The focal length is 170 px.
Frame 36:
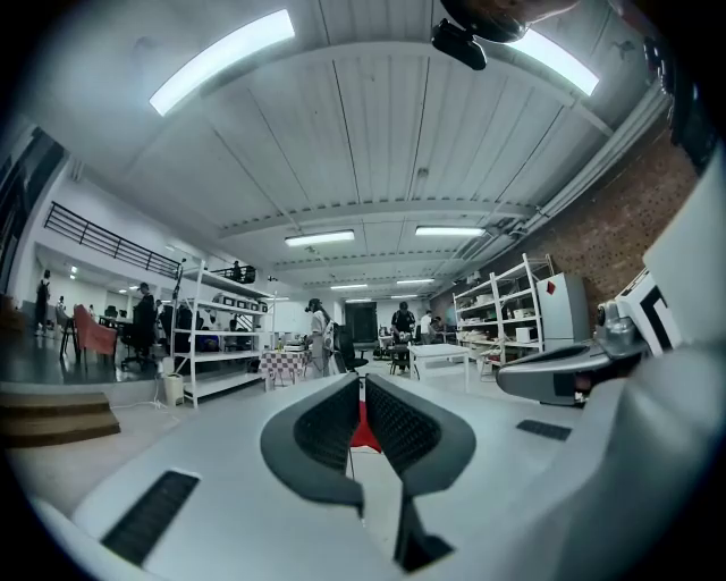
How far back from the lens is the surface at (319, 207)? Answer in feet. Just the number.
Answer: 8.2
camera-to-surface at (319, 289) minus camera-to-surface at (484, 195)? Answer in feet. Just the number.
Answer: 11.6
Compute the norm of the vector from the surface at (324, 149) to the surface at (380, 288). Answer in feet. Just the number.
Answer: 14.9
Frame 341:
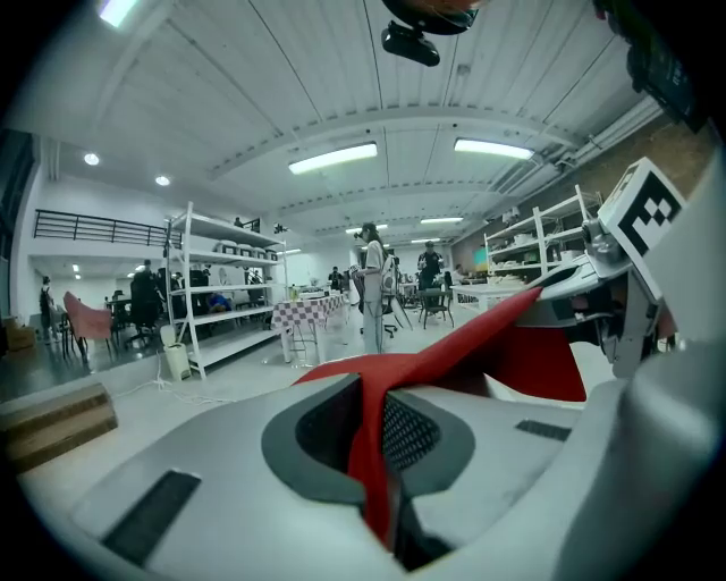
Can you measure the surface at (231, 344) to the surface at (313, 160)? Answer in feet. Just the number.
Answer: 9.1
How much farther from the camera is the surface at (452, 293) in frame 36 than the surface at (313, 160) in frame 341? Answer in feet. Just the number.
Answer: 11.4
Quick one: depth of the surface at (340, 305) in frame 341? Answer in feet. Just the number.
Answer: 7.8
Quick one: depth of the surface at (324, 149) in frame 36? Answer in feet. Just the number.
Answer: 5.1
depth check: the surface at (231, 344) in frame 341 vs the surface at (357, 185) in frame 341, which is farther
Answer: surface at (357, 185) in frame 341
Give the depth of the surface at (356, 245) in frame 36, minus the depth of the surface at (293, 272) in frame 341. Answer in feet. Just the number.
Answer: -3.8
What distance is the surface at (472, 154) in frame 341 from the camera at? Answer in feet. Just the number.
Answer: 7.1
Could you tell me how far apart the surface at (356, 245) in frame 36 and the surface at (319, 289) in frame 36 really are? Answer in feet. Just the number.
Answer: 8.2
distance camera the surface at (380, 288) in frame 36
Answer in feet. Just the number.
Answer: 18.7
